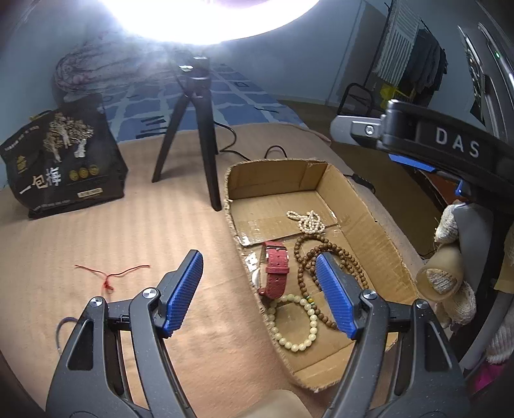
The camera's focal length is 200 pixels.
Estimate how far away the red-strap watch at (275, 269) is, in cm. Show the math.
Actual span ≈ 2.1 cm
Opposite edges: (265, 269), (289, 271)
Span in the image = √((289 - 265)² + (271 - 269)²) = 24 px
Distance from the camera = focal length · actual span / span in the image = 200 · 2.1 / 24 = 17.5 cm
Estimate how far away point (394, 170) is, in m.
1.203
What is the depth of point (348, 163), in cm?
111.0
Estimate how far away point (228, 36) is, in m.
0.154
